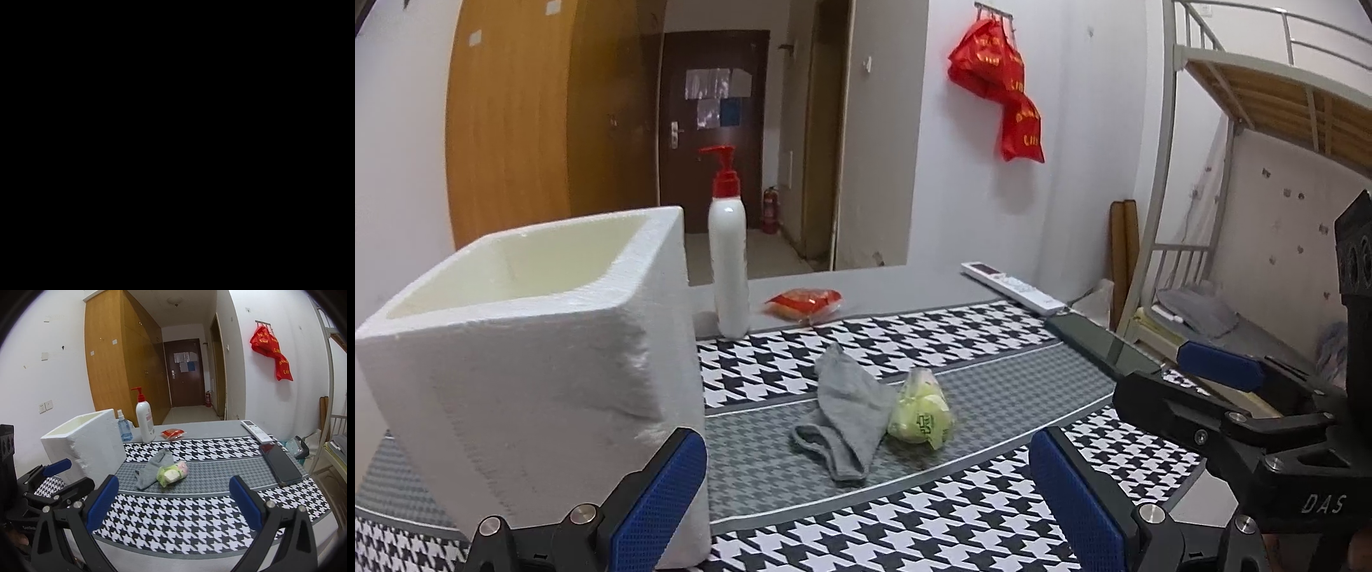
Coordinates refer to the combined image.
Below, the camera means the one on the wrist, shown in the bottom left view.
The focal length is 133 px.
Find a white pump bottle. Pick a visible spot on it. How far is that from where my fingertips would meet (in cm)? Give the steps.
Where the fingertips would meet: pixel (174, 474), depth ≈ 12.9 cm
White pump bottle: pixel (144, 420), depth ≈ 44.1 cm
Ahead = object depth − fingertip depth = 44.1 − 12.9 = 31.2 cm
Right of the fingertips ≈ -9.9 cm
Down from the fingertips ≈ -9.5 cm
Total distance = √(ahead² + right² + down²) = √(31.2² + (-9.9)² + (-9.5)²) = 34.1 cm
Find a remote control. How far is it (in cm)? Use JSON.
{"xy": [256, 431], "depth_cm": 41.0}
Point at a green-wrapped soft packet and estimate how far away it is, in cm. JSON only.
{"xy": [172, 473], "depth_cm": 26.7}
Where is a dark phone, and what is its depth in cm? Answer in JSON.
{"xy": [280, 464], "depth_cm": 25.3}
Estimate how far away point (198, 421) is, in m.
2.733
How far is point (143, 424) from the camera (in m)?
0.443
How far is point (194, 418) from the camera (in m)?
2.887
